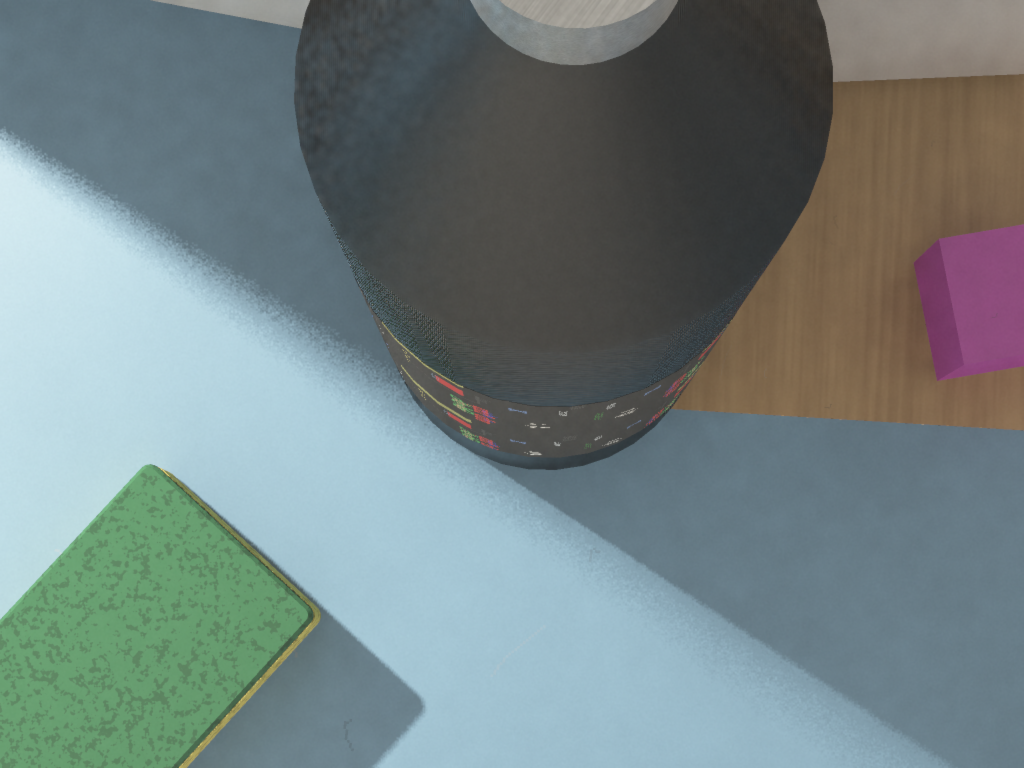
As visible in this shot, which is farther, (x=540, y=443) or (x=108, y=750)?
(x=108, y=750)

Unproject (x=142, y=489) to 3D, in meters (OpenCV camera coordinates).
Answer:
(-0.097, 0.028, 0.522)

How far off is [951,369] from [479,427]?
142 millimetres

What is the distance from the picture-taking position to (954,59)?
0.541 m

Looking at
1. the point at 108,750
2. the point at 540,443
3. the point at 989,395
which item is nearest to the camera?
the point at 540,443

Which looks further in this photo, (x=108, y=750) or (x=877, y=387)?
(x=877, y=387)

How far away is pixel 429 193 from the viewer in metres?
0.297

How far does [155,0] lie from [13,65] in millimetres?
44

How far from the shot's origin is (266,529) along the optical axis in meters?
0.547

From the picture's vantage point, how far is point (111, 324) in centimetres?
55.5

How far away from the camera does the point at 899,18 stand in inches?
19.77

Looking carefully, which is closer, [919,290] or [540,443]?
[540,443]

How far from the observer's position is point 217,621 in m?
0.518

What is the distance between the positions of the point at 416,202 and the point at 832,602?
0.279 metres

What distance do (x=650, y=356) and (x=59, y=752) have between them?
0.243 meters

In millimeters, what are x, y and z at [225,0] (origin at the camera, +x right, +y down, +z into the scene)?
(-80, -107, 552)

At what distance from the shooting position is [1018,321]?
0.519m

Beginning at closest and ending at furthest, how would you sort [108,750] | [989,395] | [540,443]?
[540,443], [108,750], [989,395]

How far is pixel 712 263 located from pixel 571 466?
0.239 m

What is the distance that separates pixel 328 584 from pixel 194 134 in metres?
0.133

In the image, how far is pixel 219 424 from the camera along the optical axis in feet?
1.808

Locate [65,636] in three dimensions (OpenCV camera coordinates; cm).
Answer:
(-11.6, 6.6, 51.8)

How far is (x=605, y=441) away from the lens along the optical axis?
0.491 m
